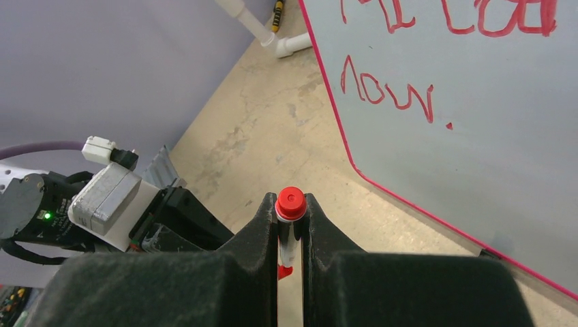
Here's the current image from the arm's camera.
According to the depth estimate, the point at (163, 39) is 63.6 cm from the camera.
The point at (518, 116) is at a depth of 15.6 cm.
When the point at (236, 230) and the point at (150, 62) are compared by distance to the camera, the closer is the point at (236, 230).
